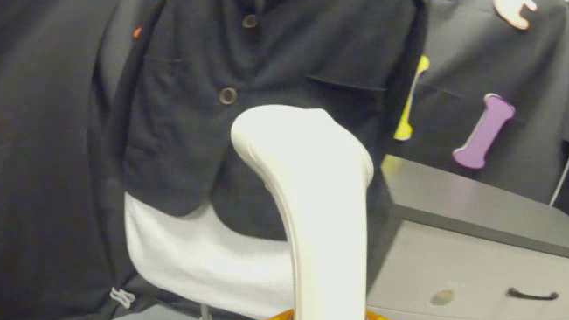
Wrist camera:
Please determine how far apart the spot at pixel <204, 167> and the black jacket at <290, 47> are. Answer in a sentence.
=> From the spot at pixel <204, 167> to the black jacket at <290, 47> it is 22.1 cm.
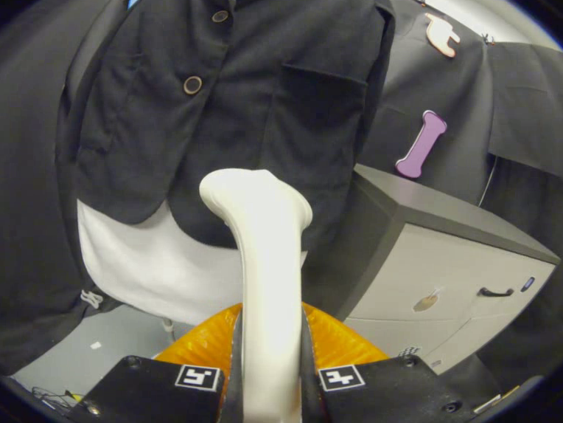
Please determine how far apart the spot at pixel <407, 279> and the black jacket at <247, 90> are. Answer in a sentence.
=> From the spot at pixel <407, 279> to the black jacket at <247, 90> it is 29.5 cm.
